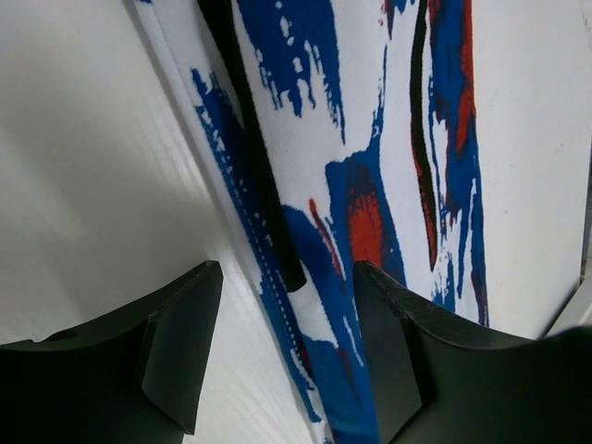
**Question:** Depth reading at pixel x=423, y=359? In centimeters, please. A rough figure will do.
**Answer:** 7

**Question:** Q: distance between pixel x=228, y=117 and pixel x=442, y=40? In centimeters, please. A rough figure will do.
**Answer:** 12

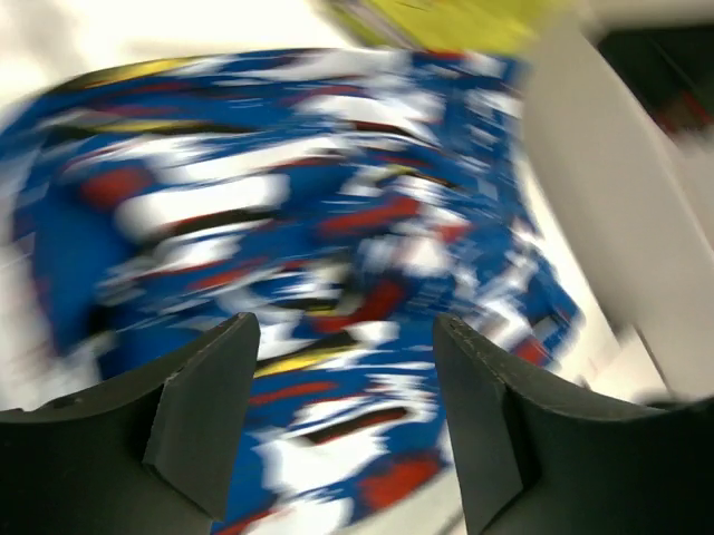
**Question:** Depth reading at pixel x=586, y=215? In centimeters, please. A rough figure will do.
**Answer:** 68

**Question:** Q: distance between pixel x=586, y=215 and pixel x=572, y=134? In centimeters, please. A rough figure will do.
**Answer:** 13

